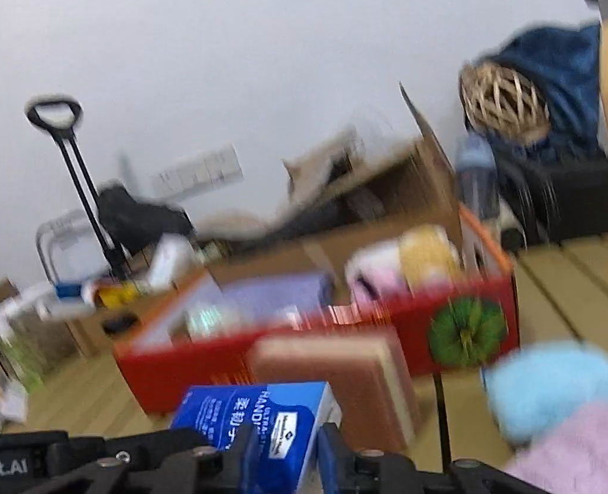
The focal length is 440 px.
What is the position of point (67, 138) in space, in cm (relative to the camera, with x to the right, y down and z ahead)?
(-55.5, -28.2, 92.5)

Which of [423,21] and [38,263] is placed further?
[38,263]

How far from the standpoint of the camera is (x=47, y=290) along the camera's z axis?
0.628 meters

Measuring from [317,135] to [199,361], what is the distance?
83.3 centimetres

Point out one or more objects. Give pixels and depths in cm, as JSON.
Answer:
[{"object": "blue tissue pack", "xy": [269, 435], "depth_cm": 13.5}]

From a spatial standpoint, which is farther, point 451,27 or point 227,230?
point 451,27

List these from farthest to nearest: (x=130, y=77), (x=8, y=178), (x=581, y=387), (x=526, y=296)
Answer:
1. (x=8, y=178)
2. (x=130, y=77)
3. (x=526, y=296)
4. (x=581, y=387)

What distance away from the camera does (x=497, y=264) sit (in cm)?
29.9

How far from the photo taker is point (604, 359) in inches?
7.62

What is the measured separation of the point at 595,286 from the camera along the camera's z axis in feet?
1.152

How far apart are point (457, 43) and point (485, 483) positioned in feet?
3.517

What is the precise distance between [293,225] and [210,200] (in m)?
0.613

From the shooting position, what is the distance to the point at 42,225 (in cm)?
127.0

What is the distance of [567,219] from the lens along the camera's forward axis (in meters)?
0.482

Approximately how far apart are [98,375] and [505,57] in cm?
94.7

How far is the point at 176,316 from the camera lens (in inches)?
18.03

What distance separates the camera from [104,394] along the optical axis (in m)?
0.454

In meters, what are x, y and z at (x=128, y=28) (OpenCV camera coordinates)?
(-0.475, -0.636, 1.061)
